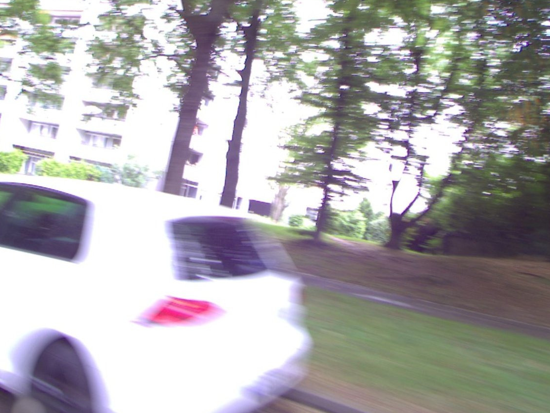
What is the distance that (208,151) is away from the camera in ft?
148

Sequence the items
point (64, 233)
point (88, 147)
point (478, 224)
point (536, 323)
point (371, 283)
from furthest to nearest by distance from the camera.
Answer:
point (88, 147) → point (478, 224) → point (371, 283) → point (536, 323) → point (64, 233)

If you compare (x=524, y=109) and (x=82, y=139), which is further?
(x=82, y=139)

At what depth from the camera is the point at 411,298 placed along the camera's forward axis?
34.4 feet

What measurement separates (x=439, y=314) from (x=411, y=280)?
3.28 meters

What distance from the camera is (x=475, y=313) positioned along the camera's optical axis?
9.80m

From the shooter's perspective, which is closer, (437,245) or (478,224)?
(478,224)

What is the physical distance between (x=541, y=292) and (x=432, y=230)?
9823 mm

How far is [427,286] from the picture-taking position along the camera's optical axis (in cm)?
1177

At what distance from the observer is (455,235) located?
17.2 m

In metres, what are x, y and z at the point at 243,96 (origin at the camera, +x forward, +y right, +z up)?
(15.10, -1.01, 3.31)

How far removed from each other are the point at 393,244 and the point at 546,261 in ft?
15.3

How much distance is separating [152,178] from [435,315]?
36.3 meters

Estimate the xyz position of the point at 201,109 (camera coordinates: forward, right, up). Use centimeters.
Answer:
(742, -113, 144)

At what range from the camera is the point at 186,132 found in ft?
24.1

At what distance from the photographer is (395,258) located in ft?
48.2

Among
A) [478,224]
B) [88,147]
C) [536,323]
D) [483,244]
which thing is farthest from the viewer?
[88,147]

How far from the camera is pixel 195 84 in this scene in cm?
734

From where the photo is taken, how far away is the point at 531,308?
35.2 ft

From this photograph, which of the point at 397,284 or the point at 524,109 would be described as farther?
the point at 397,284

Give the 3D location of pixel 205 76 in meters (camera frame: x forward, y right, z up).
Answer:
(7.41, -1.07, 1.93)

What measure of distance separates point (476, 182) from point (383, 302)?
955cm

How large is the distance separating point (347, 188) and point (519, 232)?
8.06m
